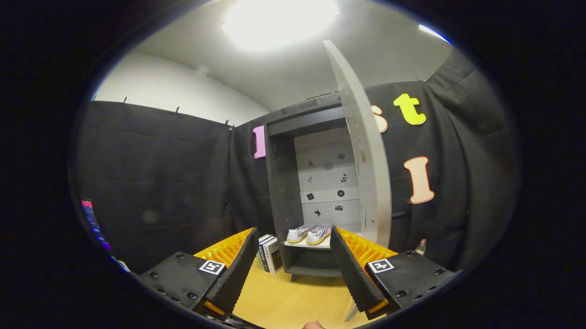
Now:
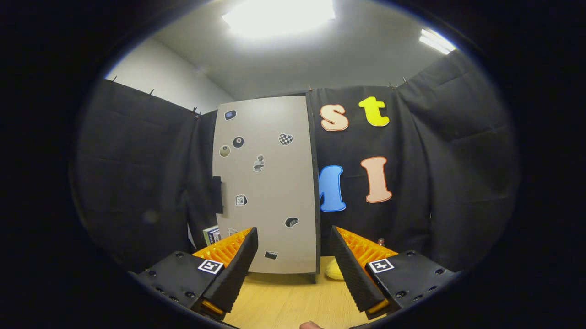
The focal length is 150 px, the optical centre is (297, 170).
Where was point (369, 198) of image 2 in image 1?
[412, 199]
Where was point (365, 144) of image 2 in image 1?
[406, 144]
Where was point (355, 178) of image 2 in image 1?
[400, 180]
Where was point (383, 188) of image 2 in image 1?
[426, 189]
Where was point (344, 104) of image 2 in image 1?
[379, 105]
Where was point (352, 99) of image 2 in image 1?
[386, 98]
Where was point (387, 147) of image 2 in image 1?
[427, 146]
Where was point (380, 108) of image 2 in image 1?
[415, 106]
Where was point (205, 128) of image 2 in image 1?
[241, 139]
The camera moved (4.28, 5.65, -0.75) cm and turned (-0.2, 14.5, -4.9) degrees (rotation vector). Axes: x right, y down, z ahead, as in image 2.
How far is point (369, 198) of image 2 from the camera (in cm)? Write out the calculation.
Same point in image 1: (412, 199)
Lens distortion: too large to triangulate
Depth ≈ 79.8 cm
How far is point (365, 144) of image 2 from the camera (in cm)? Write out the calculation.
Same point in image 1: (406, 144)
Lens distortion: too large to triangulate
Depth ≈ 83.0 cm
